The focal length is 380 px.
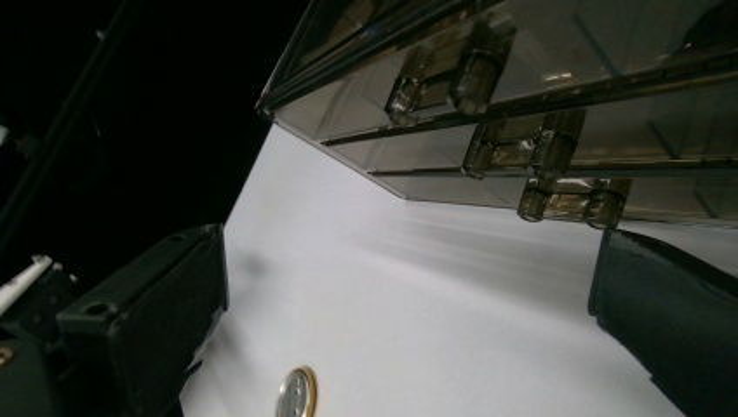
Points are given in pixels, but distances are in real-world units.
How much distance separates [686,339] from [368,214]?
215mm

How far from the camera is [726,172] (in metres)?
0.09

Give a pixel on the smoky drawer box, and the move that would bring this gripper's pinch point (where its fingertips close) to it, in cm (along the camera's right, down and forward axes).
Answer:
[556, 96], offset (3.4, -3.2, -2.7)

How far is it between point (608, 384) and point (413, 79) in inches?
4.26

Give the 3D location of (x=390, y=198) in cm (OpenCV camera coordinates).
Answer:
(1.5, -0.6, 25.4)

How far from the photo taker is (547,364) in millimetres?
131

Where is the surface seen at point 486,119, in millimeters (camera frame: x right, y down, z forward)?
(33, -25, 107)

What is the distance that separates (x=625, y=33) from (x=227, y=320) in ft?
1.44

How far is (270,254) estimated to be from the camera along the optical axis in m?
0.40

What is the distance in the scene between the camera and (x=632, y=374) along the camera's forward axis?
0.11 metres

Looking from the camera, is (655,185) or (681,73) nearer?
(681,73)

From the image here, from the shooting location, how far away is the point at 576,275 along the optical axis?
135mm

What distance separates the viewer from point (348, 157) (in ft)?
0.65

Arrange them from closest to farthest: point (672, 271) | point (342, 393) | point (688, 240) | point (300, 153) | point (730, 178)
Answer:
point (672, 271), point (730, 178), point (688, 240), point (342, 393), point (300, 153)

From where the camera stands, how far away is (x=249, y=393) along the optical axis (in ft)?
1.00

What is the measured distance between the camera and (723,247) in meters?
0.10

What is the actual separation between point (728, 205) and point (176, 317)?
13.3 cm

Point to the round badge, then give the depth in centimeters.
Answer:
(298, 395), 24.1 centimeters

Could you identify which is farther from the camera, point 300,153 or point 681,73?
point 300,153
